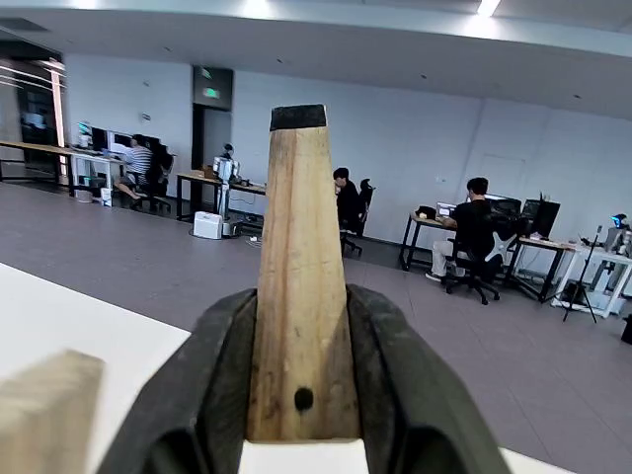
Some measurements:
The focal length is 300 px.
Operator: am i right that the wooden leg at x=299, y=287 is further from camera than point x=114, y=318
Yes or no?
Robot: No.
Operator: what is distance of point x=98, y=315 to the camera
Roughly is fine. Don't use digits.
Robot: Forty-nine centimetres.
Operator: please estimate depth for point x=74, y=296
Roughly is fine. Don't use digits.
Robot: Fifty-three centimetres.
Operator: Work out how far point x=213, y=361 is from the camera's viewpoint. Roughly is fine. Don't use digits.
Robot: Six centimetres.
